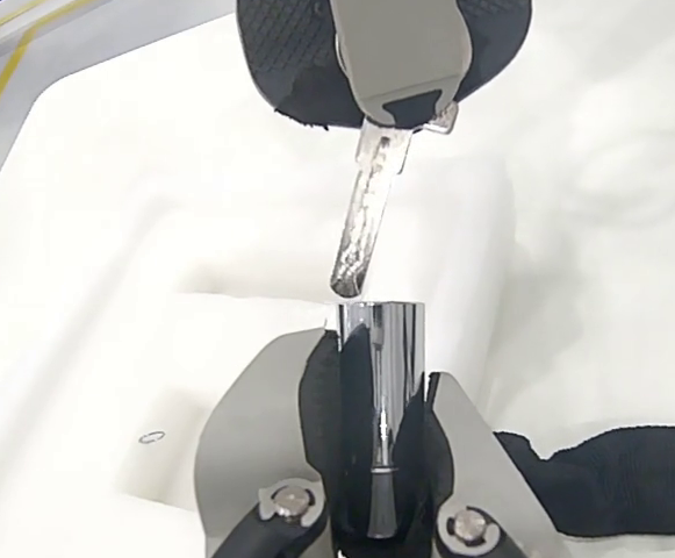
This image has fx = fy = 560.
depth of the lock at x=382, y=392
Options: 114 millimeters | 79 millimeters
114 millimeters
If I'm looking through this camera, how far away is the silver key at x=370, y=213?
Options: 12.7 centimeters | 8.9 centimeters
12.7 centimeters
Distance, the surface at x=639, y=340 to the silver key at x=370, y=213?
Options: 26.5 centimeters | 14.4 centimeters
14.4 centimeters
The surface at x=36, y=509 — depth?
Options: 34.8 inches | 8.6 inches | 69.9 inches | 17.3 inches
8.6 inches
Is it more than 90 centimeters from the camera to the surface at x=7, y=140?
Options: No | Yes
Yes
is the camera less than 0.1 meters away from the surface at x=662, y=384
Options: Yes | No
No
